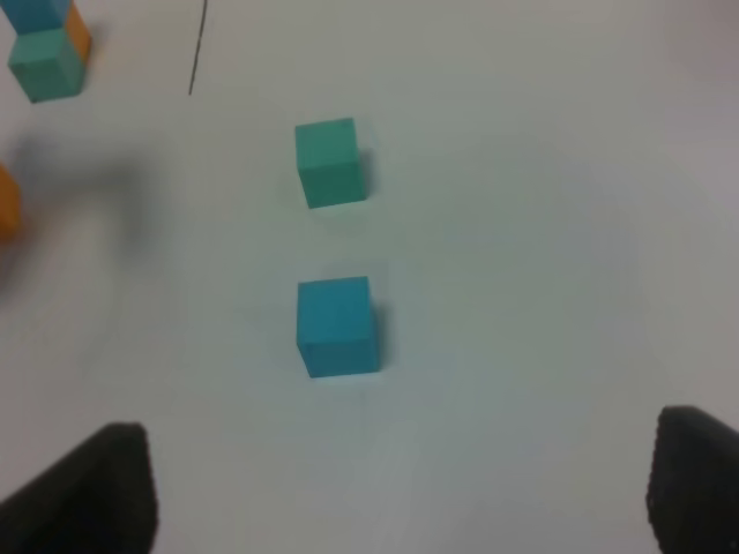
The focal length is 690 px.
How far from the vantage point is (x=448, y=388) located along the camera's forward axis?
0.386m

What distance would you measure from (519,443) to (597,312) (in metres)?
0.099

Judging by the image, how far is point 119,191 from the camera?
0.512 meters

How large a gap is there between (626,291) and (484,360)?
0.325ft

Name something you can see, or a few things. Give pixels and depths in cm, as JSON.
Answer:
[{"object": "building block template", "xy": [46, 58], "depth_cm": 56.1}]

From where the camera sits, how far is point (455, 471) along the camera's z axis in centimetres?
35.6

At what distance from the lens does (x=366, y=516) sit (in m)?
0.345

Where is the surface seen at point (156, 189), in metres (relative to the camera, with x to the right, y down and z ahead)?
(-0.153, -0.067, 0.509)

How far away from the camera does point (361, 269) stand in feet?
1.465

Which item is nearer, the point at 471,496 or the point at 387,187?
the point at 471,496

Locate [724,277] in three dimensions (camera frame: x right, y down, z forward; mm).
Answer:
(213, -2, 418)

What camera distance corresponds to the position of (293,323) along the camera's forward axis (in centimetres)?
42.3

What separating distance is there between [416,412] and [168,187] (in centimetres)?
25.8

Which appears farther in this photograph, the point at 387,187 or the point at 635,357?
the point at 387,187

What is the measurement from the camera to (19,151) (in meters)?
0.549

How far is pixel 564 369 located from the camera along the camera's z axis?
1.272 ft

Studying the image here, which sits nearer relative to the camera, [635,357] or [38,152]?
[635,357]

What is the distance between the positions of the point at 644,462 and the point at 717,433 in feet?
0.889
